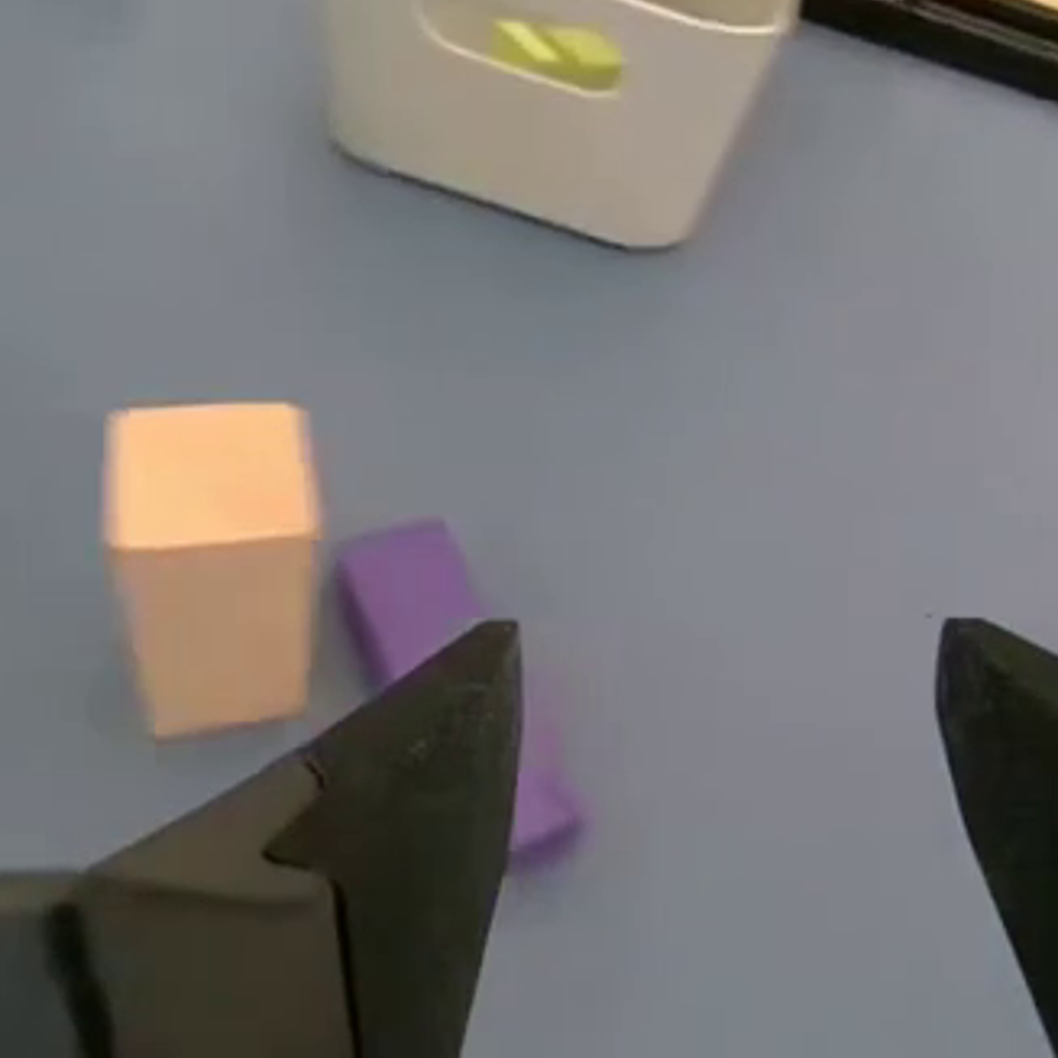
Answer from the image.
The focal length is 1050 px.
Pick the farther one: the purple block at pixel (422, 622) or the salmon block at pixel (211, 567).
the purple block
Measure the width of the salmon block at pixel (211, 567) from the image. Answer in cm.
3.1 cm
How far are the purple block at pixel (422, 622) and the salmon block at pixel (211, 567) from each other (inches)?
2.1 in
